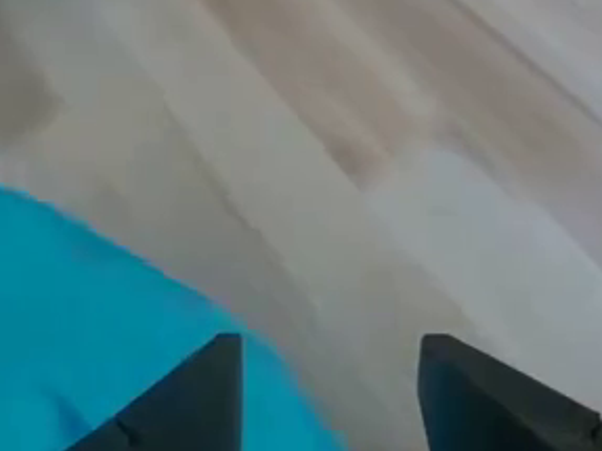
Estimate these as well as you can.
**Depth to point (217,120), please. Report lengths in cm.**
30.5 centimetres.

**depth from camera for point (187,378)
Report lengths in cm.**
8.5 centimetres.

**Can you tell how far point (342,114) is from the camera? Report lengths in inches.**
11.1 inches.

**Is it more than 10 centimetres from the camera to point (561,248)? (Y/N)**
Y.

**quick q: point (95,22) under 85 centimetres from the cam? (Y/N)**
Y.

